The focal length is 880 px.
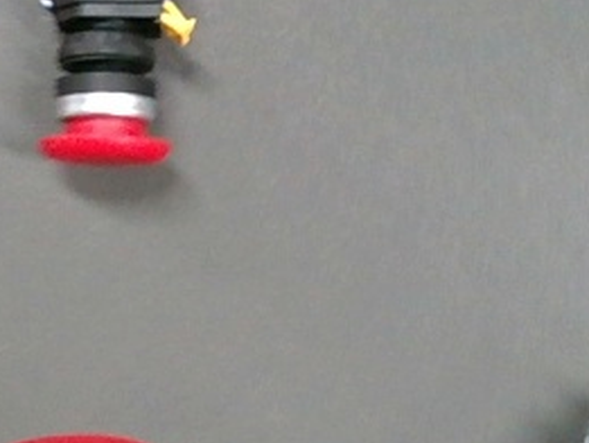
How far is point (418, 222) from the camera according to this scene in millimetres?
286

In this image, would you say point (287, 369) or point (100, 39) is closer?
point (100, 39)

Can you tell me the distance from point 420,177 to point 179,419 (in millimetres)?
108

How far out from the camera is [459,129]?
0.940ft

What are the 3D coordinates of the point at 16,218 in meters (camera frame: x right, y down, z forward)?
(-0.087, -0.001, 0.267)

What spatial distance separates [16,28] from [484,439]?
0.648ft

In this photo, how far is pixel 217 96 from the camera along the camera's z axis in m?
0.28

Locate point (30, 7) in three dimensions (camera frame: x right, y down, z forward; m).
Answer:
(-0.082, -0.067, 0.265)

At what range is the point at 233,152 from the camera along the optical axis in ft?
0.91

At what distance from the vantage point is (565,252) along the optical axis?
0.962 feet

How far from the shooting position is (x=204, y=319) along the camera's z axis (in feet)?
0.91

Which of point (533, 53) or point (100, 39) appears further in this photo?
point (533, 53)

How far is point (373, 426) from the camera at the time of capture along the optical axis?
28.7cm

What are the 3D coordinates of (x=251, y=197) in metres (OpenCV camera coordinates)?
(-0.014, -0.007, 0.278)

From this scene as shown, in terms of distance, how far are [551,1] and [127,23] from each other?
132mm

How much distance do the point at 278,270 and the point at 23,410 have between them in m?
0.09

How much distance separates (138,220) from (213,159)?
0.099 feet

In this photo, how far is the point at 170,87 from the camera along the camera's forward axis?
27.2 cm

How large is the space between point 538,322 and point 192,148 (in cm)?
12.2

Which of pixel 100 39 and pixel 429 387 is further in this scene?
pixel 429 387

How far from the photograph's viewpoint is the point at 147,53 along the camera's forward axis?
24.7 centimetres
